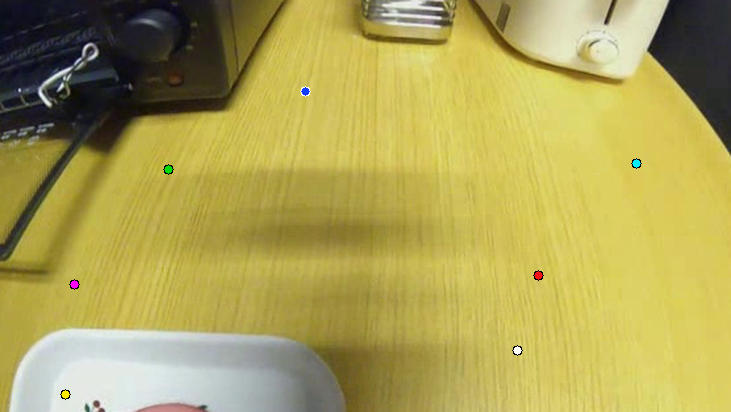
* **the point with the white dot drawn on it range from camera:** 0.176 meters
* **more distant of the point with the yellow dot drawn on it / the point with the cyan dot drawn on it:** the point with the cyan dot drawn on it
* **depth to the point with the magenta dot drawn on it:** 0.192 meters
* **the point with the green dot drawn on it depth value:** 0.237 meters
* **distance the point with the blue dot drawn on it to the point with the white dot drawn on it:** 0.218 meters
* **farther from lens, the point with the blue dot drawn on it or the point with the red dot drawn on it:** the point with the blue dot drawn on it
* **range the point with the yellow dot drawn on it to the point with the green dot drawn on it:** 0.154 meters
